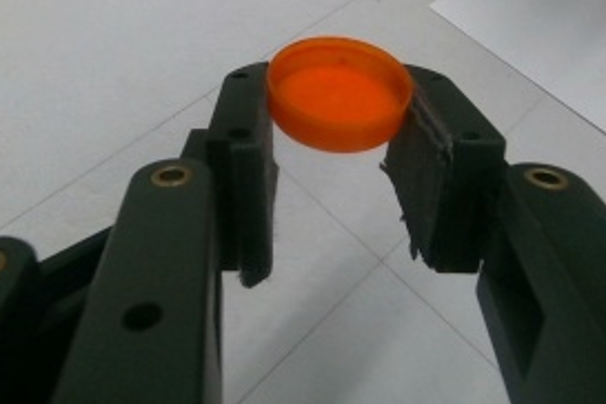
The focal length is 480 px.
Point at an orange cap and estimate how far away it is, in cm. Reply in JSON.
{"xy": [340, 92], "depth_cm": 11.2}
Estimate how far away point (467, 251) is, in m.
0.091
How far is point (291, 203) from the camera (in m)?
0.165
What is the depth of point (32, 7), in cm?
21.6
